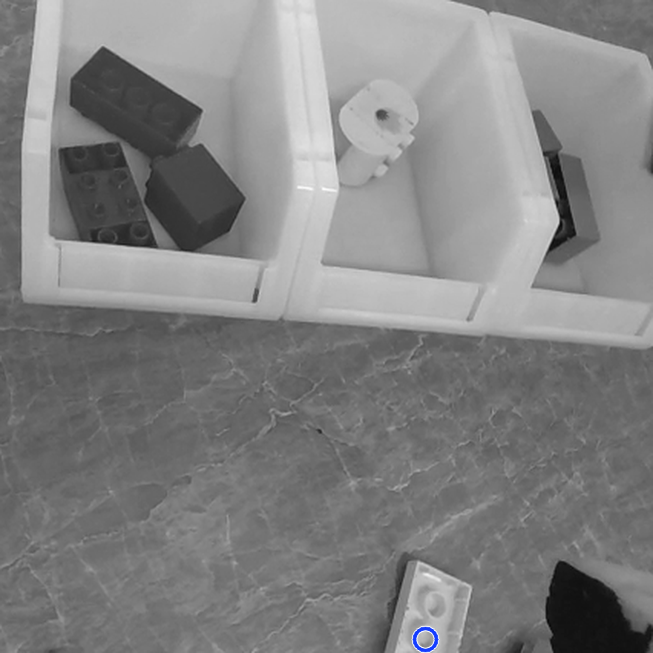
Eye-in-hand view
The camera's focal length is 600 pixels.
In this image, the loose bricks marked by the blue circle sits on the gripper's right.
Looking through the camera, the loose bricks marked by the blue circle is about 281 millimetres away.
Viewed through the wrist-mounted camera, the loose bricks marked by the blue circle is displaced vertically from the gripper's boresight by 164 millimetres down.
